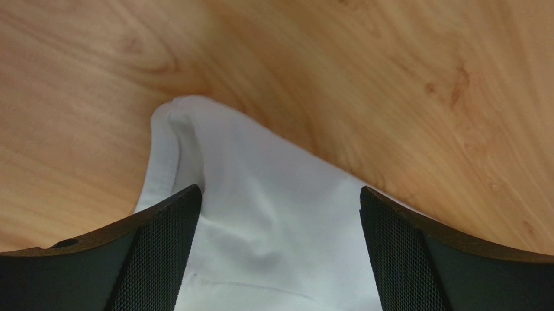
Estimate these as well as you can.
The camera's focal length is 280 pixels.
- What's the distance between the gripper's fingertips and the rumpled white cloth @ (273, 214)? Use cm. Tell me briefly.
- From the fingertips, the distance to the rumpled white cloth @ (273, 214) comes to 2.4 cm.
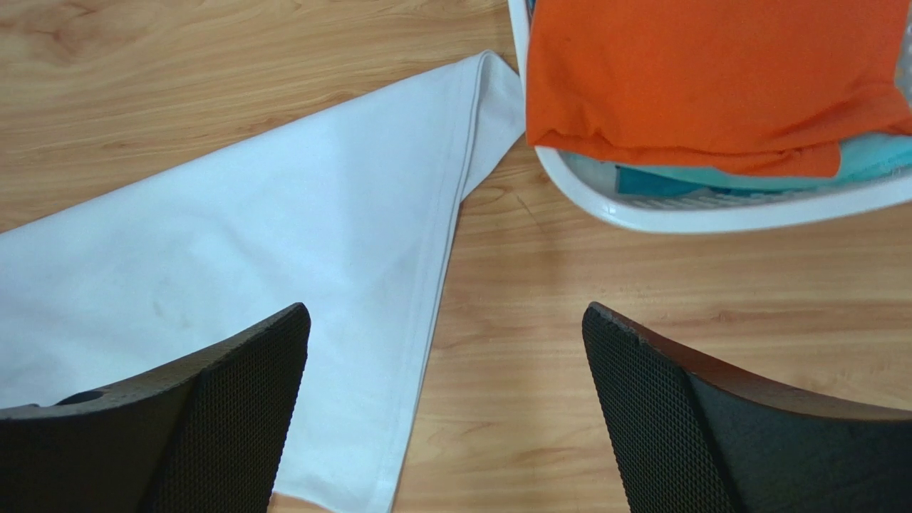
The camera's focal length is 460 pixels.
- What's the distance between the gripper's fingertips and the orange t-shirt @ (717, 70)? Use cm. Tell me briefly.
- From the fingertips, the distance to the orange t-shirt @ (717, 70) comes to 20.7 cm.
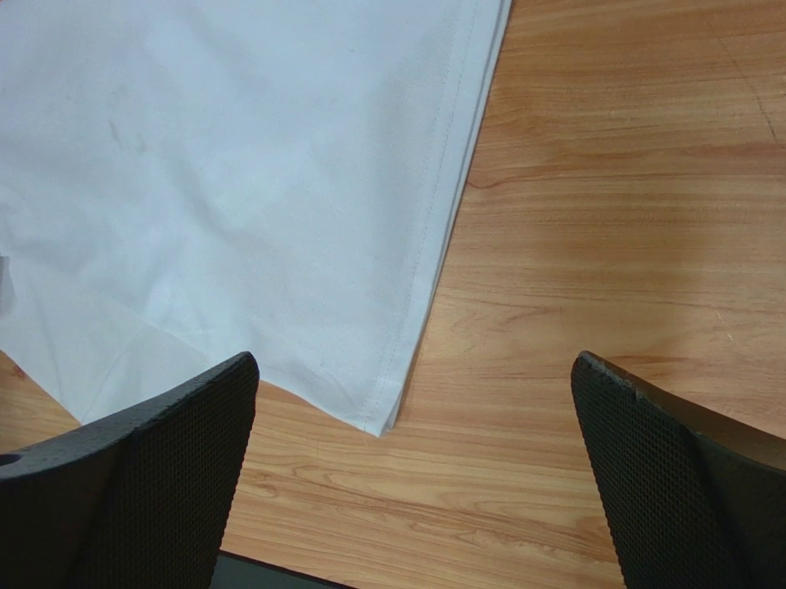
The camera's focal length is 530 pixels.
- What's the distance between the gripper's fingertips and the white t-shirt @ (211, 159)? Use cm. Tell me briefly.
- From the fingertips, the distance to the white t-shirt @ (211, 159) comes to 23.3 cm.
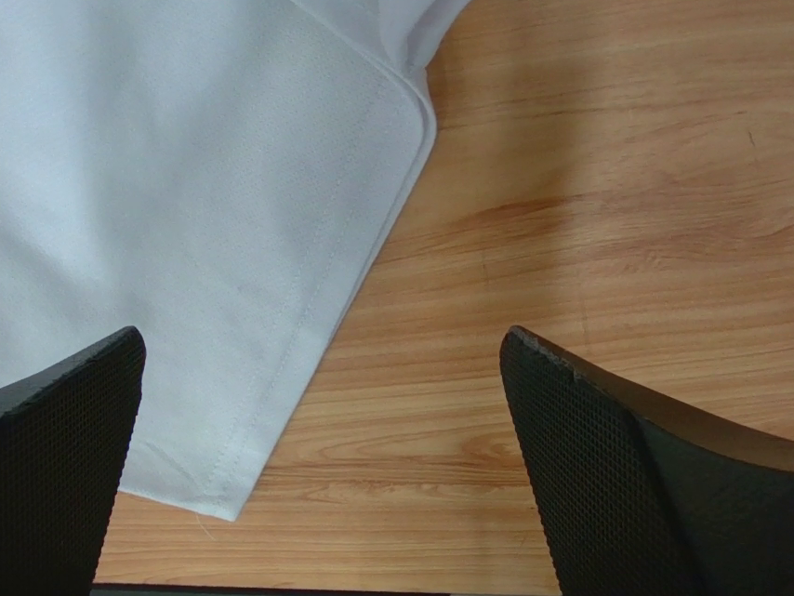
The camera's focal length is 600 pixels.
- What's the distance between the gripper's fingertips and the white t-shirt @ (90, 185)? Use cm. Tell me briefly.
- From the fingertips, the distance to the white t-shirt @ (90, 185) comes to 11.1 cm.
